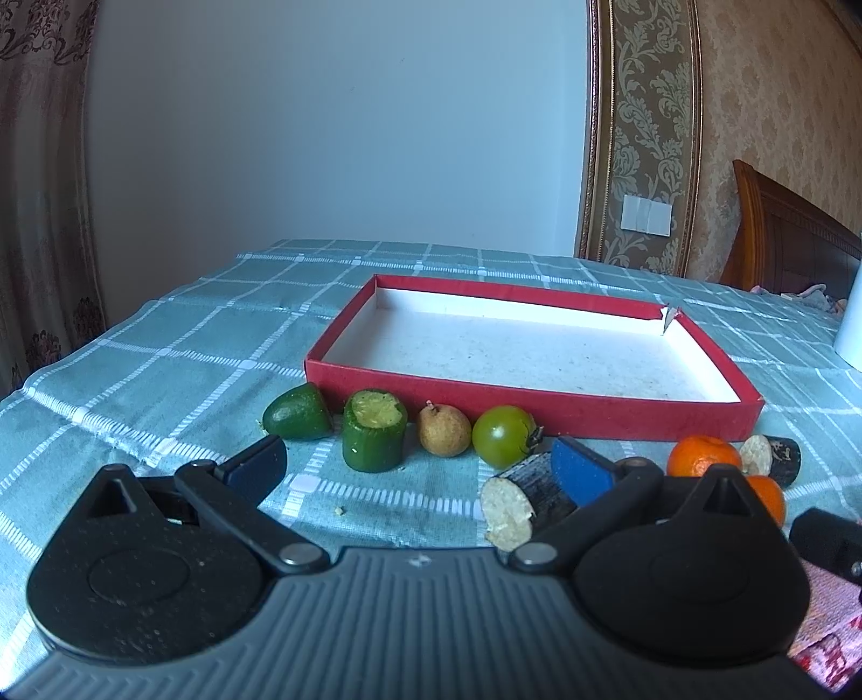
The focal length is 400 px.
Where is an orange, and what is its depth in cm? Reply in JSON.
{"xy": [695, 453], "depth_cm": 16.6}
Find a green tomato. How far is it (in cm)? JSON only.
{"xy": [507, 433], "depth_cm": 18.9}
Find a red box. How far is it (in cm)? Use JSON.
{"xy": [426, 324], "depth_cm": 36.5}
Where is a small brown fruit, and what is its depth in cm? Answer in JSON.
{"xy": [444, 428], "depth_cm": 20.2}
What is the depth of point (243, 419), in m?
0.227
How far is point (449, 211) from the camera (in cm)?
89.0
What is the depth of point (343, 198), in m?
0.854
